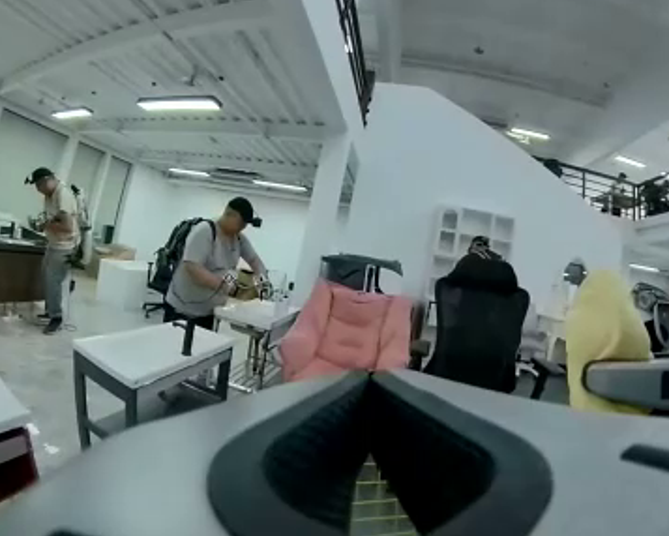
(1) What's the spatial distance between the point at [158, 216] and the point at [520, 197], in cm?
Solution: 701.4 centimeters
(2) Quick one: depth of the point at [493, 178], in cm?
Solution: 333.1 centimeters
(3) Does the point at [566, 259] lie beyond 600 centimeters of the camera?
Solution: No
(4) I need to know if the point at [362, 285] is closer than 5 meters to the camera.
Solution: Yes
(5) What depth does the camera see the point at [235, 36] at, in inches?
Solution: 72.1 inches
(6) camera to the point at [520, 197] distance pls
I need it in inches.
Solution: 128.0 inches
